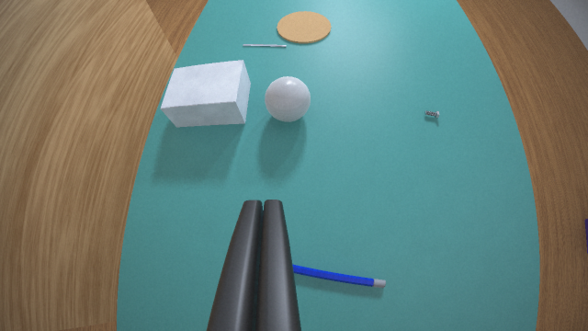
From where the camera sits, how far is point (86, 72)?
0.427 meters

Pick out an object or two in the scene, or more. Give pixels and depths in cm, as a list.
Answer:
- bolt (432, 113): 30.8 cm
- ball (288, 98): 27.4 cm
- box (208, 95): 28.4 cm
- pencil (338, 277): 24.1 cm
- coaster (303, 27): 38.8 cm

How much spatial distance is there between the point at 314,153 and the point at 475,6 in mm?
2754

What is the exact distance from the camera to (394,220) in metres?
0.267

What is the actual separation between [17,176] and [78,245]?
0.236 m

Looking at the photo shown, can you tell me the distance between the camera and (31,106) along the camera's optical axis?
0.285 metres

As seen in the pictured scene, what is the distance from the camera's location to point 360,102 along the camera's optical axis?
32.7cm

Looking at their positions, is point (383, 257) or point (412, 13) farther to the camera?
point (412, 13)

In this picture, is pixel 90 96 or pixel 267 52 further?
pixel 90 96

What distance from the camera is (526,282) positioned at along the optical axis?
214 millimetres

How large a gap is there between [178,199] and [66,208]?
0.393m

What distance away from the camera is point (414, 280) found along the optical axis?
9.43 inches

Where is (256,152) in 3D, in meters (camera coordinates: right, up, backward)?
(-0.046, 0.017, -0.309)

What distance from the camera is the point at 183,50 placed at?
0.395 meters

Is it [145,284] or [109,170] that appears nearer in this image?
[145,284]

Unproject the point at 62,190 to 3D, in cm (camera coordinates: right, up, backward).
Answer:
(-52.0, -5.7, -38.7)

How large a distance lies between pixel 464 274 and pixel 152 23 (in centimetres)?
100.0

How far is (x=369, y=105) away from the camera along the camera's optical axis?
325 mm
